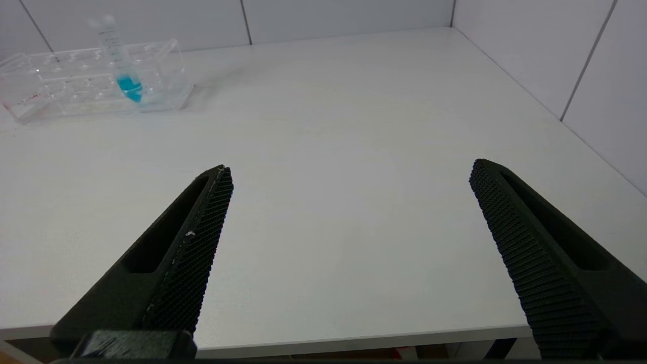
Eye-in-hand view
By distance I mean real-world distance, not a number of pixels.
The distance from point (482, 288) to point (611, 277) is 0.197 m.
The z-distance from the camera to point (482, 288) is 0.251 m.
The z-distance from the camera to point (611, 277) is 0.071 m.
The estimated depth of point (332, 165) from the camera is 0.370 m.
The distance between the lens and point (27, 246) is 0.311 m.
The distance between the camera and point (56, 273) comes out to 0.287 m.
For point (436, 308) versus point (484, 82), closer to the camera is point (436, 308).
